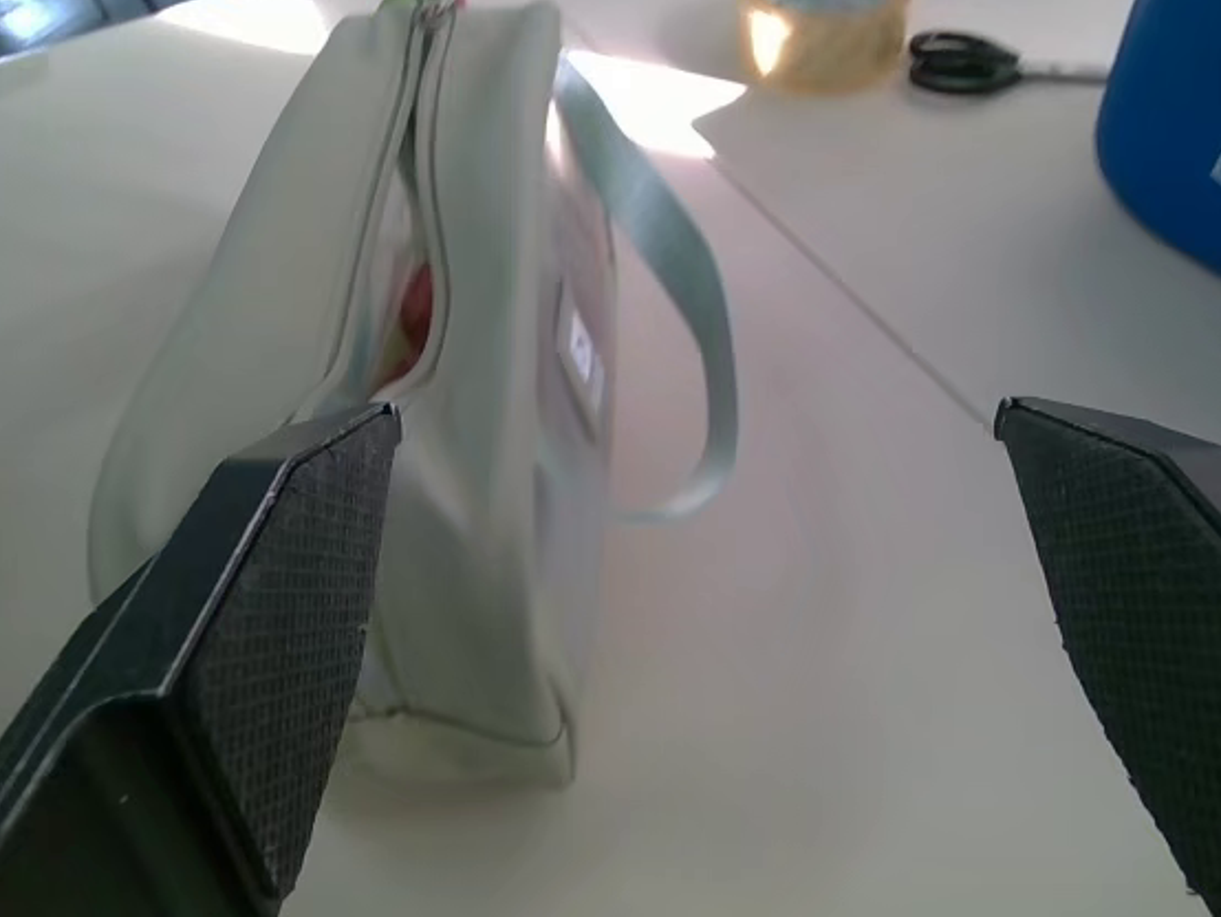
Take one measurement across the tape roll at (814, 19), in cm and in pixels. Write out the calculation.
True size ≈ 9.4 cm
Edge pixels: (739, 19), (904, 19)
Apparent size = 904 - 739 = 165 px
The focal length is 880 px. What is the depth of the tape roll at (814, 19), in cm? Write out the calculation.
Depth = focal length · true size / apparent size = 880 · 9.4 / 165 = 50.1 cm
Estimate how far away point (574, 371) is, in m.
0.235
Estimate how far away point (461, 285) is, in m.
0.195
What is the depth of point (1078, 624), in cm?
8.6
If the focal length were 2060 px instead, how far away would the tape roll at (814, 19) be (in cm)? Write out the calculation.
Depth = focal length · true size / apparent size = 2060 · 9.4 / 165 = 117.4 cm
